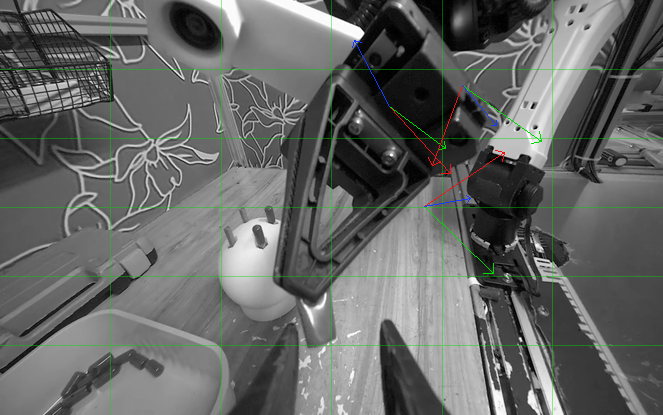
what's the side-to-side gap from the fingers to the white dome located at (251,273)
left 3.9 inches

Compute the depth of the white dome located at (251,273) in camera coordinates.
about 10.9 inches

